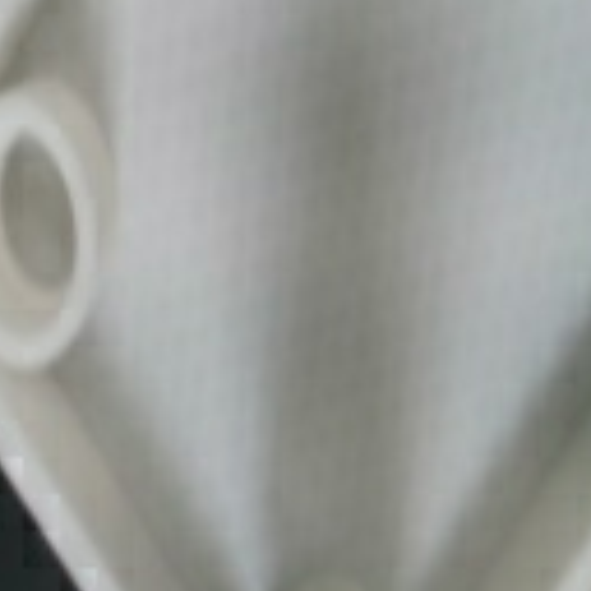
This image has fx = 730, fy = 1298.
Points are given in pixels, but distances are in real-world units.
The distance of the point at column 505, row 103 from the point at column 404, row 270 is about 0.035 meters.
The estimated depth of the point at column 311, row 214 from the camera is 0.189 meters.
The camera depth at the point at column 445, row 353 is 0.194 meters.
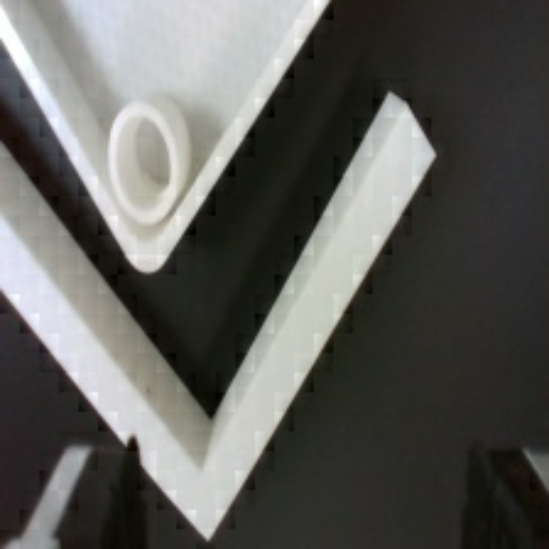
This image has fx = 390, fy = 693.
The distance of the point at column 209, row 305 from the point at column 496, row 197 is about 0.163 meters.
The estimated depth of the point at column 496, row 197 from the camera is 0.213 meters.
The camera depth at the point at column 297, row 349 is 0.201 meters.
